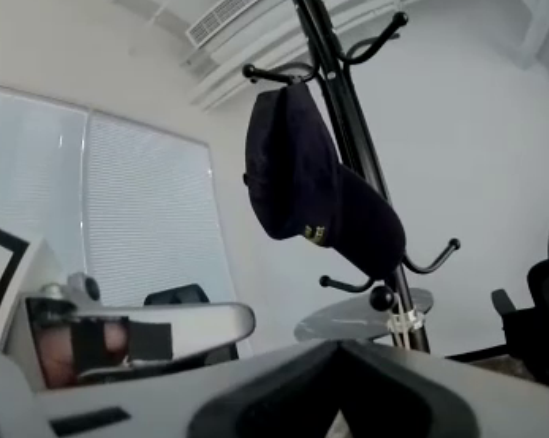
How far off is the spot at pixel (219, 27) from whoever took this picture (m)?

It's roughly 1.61 m from the lens.

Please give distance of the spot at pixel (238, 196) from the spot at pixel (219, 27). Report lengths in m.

They're about 1.42 m apart.

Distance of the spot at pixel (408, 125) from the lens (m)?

The depth is 1.44 m.

